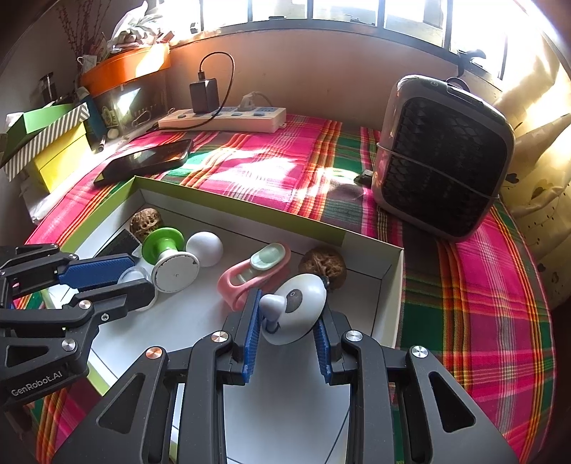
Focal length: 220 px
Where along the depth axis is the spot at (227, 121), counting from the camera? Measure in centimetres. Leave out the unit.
32.0
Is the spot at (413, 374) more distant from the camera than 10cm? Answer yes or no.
no
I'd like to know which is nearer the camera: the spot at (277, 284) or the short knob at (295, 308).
short knob at (295, 308)
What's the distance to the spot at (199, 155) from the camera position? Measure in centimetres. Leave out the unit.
26.8
